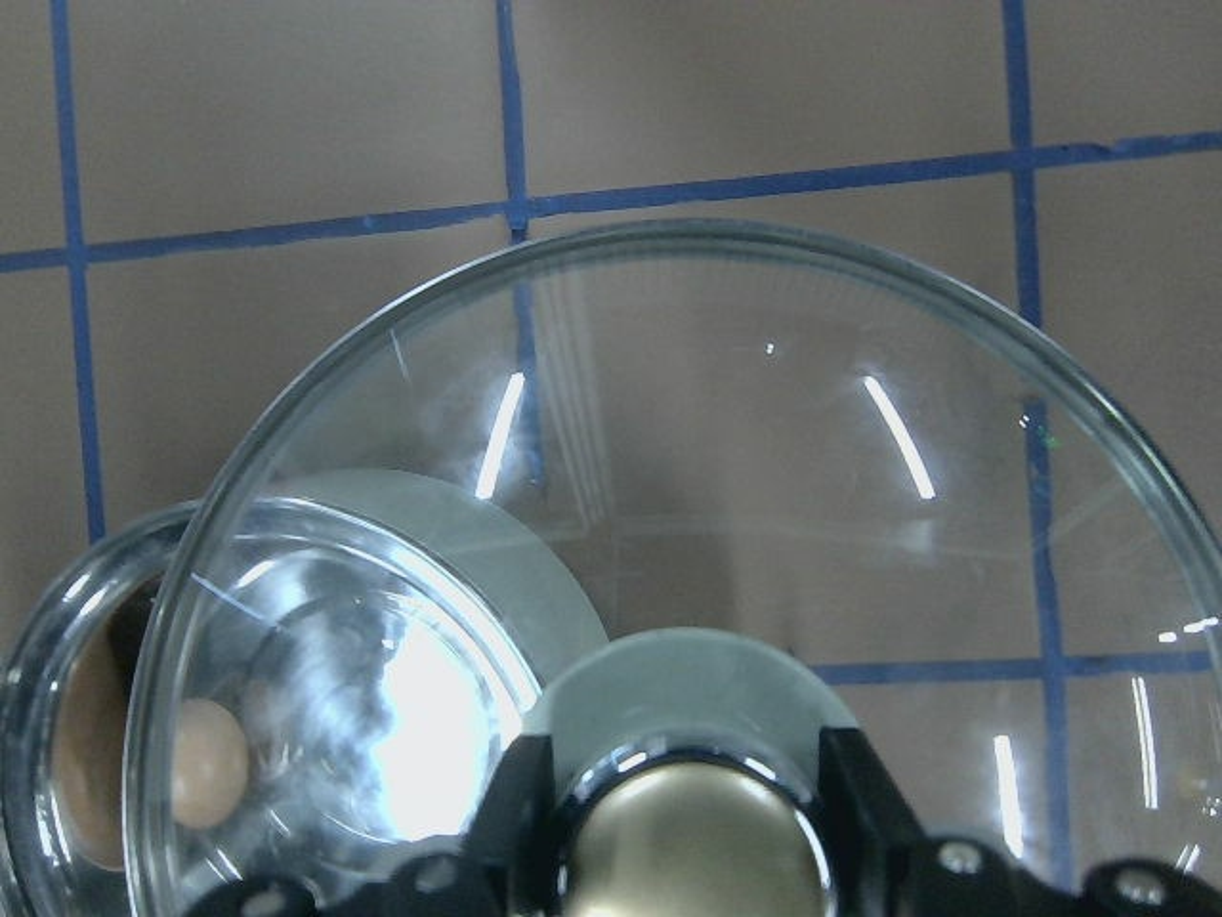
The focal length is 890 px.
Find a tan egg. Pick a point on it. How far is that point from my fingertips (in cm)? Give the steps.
Where the fingertips would meet: at (680, 778), depth: about 16.0 cm
Tan egg: at (210, 740), depth: about 22.1 cm
Forward = object depth - fingertip depth = 22.1 - 16.0 = 6.1 cm
Right of the fingertips: about -11.2 cm
Down from the fingertips: about 1.3 cm
Straight-line distance = sqrt(forward^2 + right^2 + down^2) = sqrt(6.1^2 + (-11.2)^2 + 1.3^2) = 12.8 cm
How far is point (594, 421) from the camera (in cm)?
44.2
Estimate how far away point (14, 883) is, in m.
0.344
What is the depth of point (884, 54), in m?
0.420
